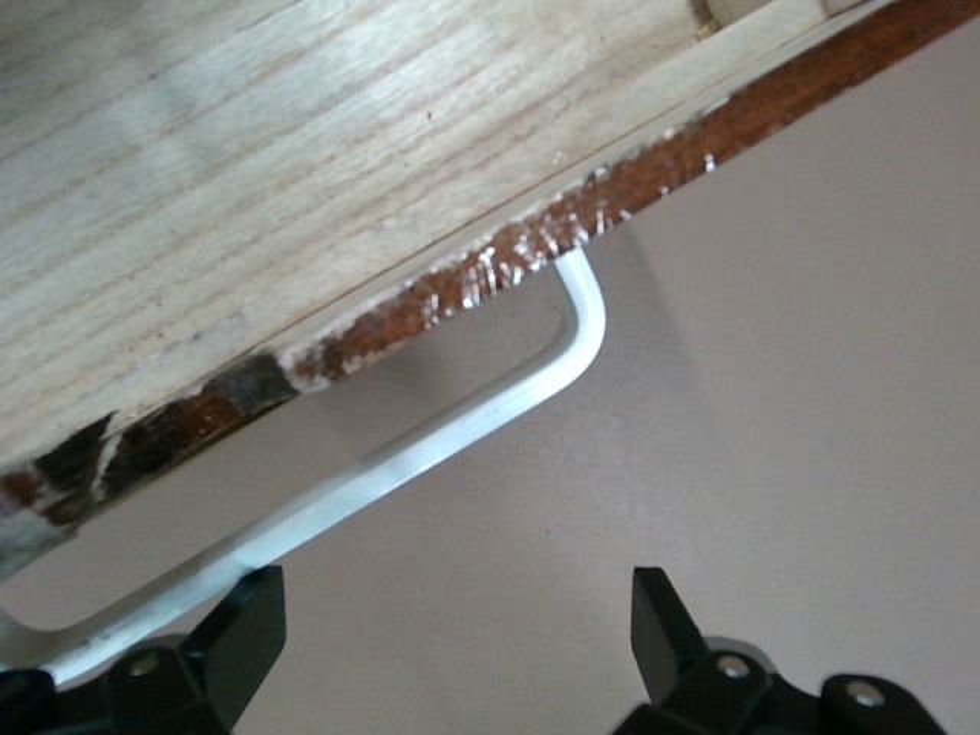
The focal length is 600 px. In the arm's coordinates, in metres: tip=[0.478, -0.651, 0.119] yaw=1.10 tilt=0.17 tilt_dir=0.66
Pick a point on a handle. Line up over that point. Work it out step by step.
Handle: at (72, 650)
Going straight down, the gripper lands at: (432, 461)
Error right in the image ~ -0.089 m
Error up in the image ~ 0.006 m (measured in the arm's xy plane; from this camera angle, the point appears below the landing spot)
Image right, in the arm's axes = (cos(yaw), sin(yaw)) = (cos(1.10), sin(1.10)) = (0.454, 0.891)
Image up, in the arm's axes = (-sin(yaw), cos(yaw)) = (-0.891, 0.454)
Move = error right * image right + error up * image up = -0.089 * (0.454, 0.891) + 0.006 * (-0.891, 0.454) = (-0.046, -0.077) m
New position = tip + move = (0.478, -0.651) + (-0.046, -0.077) = (0.432, -0.728) m
Distance to move = sqrt((-0.046)**2 + (-0.077)**2) = 0.090 m
Lined up already (within 0.02 m)? 0.090 >= 0.02, so no
